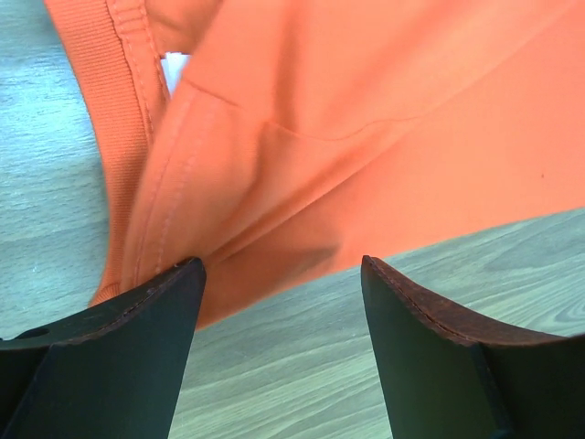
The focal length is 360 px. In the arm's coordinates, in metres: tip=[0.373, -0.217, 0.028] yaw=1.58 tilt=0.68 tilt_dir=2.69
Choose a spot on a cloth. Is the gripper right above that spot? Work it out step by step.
Cloth: pixel (463, 134)
Where the gripper would land: (271, 252)
Gap right in the image ≈ 0.106 m
Gap up in the image ≈ 0.050 m
Image right, in the arm's axes = (cos(yaw), sin(yaw)) = (cos(1.58), sin(1.58)) = (-0.009, 1.000)
Image up, in the arm's axes = (-sin(yaw), cos(yaw)) = (-1.000, -0.009)
Move = gap right * image right + gap up * image up = 0.106 * (-0.009, 1.000) + 0.050 * (-1.000, -0.009) = (-0.051, 0.106) m
New position = tip + move = (0.373, -0.217) + (-0.051, 0.106) = (0.322, -0.111) m
Length of the move = sqrt((-0.051)^2 + 0.106^2) = 0.118 m
Lined up (within 0.02 m)? 0.118 >= 0.02, so no
